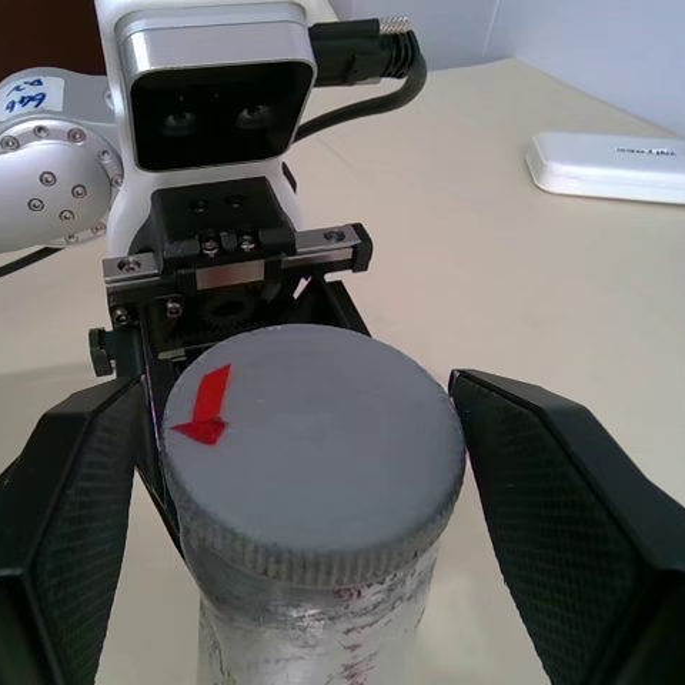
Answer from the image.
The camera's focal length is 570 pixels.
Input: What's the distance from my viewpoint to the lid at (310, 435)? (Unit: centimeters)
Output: 8.9 centimeters
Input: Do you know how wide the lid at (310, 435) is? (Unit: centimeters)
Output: 4.6 centimeters
